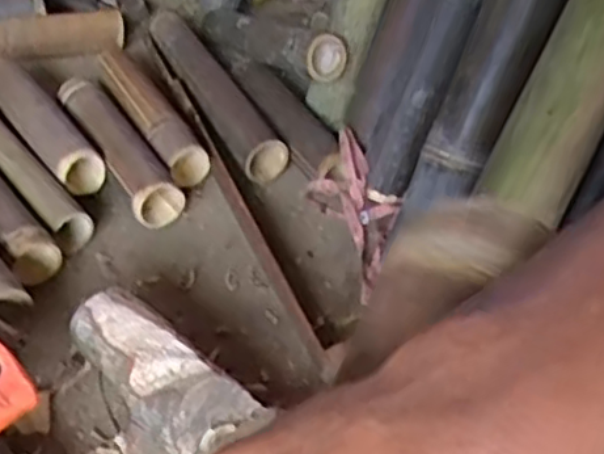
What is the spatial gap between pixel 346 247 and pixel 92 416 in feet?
1.085

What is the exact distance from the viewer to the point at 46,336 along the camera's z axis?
2.429ft

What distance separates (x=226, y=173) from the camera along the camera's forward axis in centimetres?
91.0

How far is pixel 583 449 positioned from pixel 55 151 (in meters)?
0.768

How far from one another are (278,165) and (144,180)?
17.4 centimetres

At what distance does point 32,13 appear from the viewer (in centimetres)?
110.8

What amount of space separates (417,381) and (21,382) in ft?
1.501

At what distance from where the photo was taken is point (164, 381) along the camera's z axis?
0.647 metres

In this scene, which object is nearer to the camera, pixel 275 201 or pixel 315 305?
pixel 315 305

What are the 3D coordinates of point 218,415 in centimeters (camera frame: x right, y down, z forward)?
(-6.6, 14.8, 63.6)

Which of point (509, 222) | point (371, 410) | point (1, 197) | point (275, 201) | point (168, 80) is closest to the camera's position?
point (371, 410)

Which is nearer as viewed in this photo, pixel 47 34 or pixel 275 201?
pixel 275 201

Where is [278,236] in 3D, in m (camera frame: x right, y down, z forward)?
(-0.025, 0.011, 0.872)

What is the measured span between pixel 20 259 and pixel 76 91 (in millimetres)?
287

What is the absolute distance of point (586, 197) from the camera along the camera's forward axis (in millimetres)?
796

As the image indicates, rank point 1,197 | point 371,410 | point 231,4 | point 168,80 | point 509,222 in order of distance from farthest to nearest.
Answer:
point 231,4
point 168,80
point 1,197
point 509,222
point 371,410

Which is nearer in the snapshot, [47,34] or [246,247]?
[246,247]

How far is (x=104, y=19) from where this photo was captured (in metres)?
1.124

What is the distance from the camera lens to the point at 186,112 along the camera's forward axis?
99.8 centimetres

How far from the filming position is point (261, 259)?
2.684 feet

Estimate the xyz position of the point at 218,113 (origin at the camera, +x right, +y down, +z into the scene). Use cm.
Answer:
(-10.2, -13.8, 98.6)

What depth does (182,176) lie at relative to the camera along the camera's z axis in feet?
3.067

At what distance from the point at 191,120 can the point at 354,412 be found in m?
0.806
